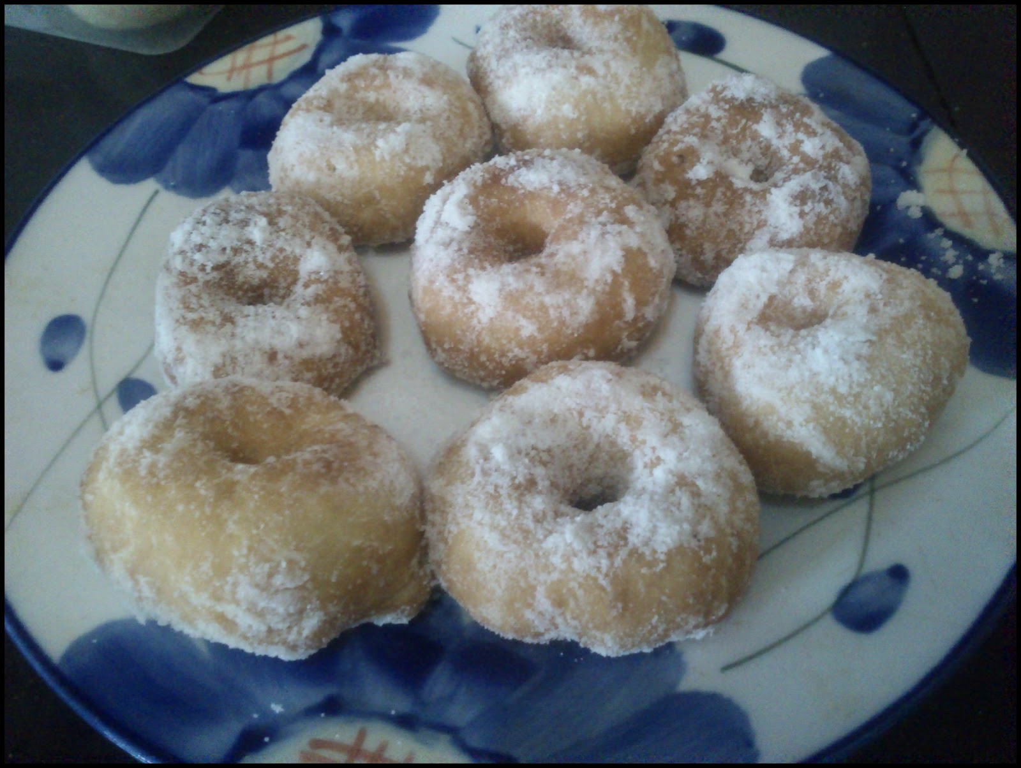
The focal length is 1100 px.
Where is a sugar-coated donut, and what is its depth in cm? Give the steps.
Pixel: (256, 516)
Endpoints: (85, 476), (422, 552)
Span in pixels = sqrt((422 - 85)^2 + (552 - 476)^2) = 345 px
Real span: about 7.3 cm
Depth = focal length * real span / span in pixels = 1100 * 7.3 / 345 = 23.3 cm
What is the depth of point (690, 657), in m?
0.24
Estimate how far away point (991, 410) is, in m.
0.27
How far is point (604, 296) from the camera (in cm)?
26.4
